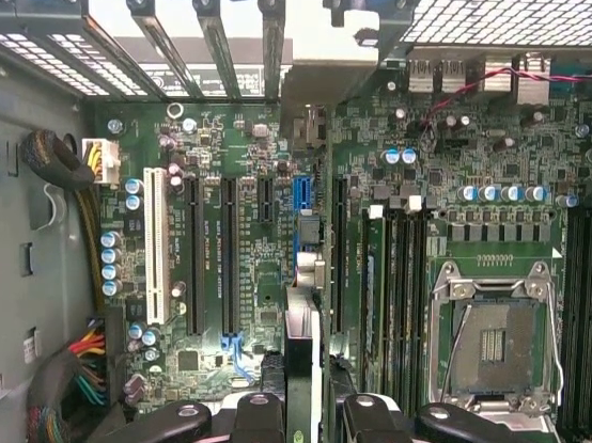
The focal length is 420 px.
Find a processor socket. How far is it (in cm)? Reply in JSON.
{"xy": [492, 343], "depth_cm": 25.2}
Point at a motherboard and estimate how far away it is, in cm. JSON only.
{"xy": [253, 297], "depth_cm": 24.6}
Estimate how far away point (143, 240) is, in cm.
24.1
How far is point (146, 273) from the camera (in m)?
0.23
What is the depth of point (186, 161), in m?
0.24
